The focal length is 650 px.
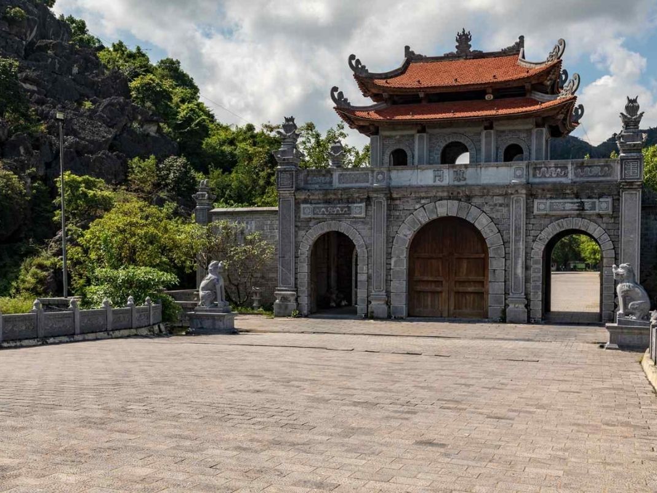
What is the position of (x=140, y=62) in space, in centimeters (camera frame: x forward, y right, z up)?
(6749, -1959, 1911)

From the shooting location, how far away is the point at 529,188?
22.5 metres

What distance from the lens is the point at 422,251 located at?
79.8 feet

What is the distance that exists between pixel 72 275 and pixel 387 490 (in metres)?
28.1

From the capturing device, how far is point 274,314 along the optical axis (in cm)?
2493

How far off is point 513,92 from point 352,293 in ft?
37.5

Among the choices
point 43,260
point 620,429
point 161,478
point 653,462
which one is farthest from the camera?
point 43,260

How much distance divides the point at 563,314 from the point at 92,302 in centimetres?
1748

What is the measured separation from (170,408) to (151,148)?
47910mm

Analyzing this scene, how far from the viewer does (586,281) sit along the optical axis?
2059 inches

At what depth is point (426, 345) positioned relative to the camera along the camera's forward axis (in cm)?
1690

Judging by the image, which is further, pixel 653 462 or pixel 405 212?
pixel 405 212

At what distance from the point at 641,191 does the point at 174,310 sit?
52.5 ft

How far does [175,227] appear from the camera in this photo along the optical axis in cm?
2640

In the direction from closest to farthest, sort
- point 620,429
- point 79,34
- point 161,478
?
point 161,478
point 620,429
point 79,34

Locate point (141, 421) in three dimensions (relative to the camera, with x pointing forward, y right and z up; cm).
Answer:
(725, -209, -195)

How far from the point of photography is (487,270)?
2346 cm

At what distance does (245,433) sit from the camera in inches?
271

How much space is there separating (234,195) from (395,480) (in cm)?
4239

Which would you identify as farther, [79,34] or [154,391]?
[79,34]

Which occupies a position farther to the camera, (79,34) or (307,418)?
(79,34)

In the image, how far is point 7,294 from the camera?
36132mm

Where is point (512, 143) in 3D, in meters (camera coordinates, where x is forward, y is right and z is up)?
(25.19, 7.09, 3.97)
